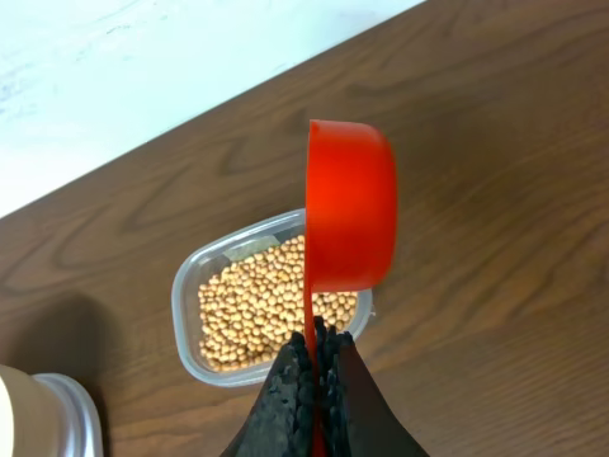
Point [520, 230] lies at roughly 34.9 cm from the camera.
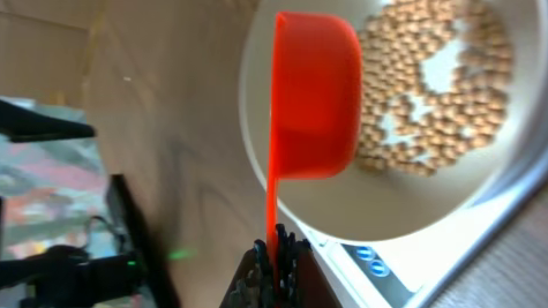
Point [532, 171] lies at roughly 19.3 cm from the camera.
